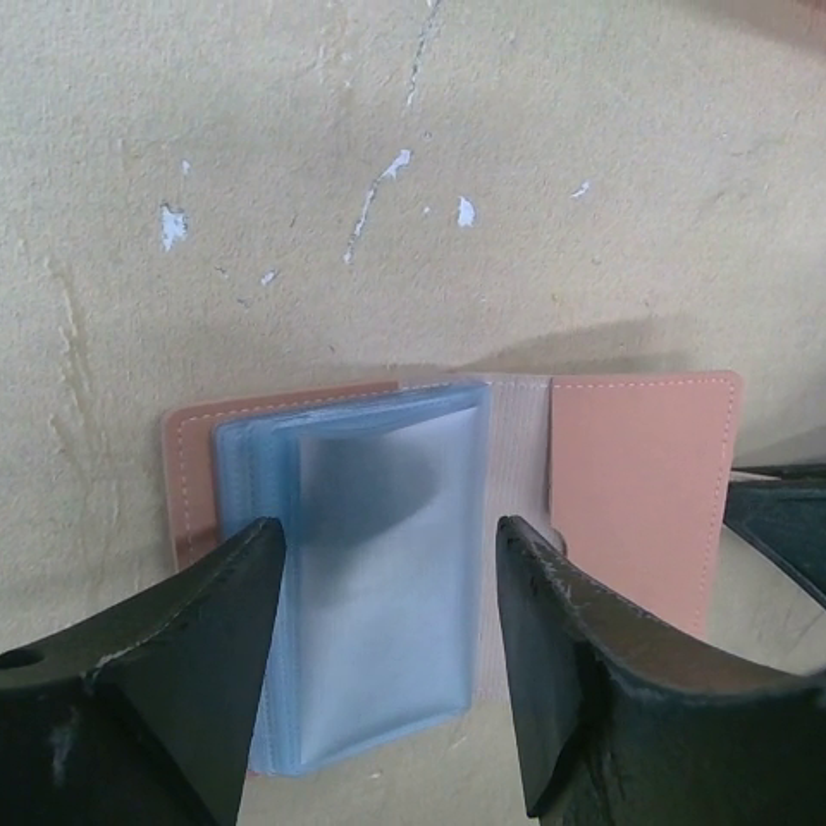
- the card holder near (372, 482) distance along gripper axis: 1.4cm
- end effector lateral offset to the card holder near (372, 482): left 0.4cm
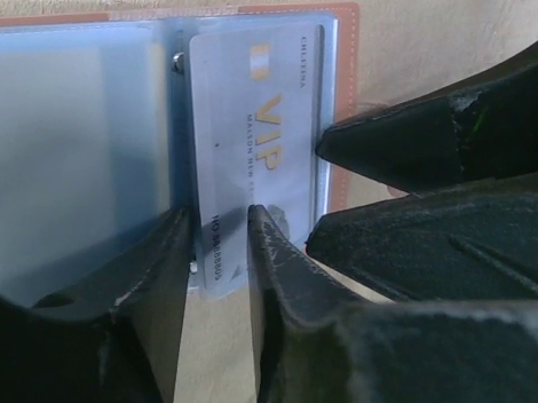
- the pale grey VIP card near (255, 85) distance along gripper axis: 3.2cm
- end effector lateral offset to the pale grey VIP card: right 1.3cm
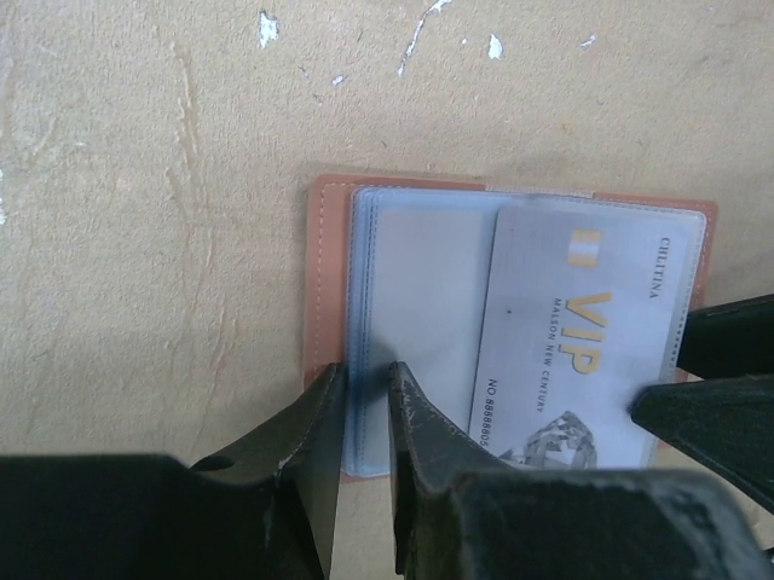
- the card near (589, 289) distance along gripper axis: 2.7cm
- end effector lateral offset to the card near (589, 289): right 7.5cm
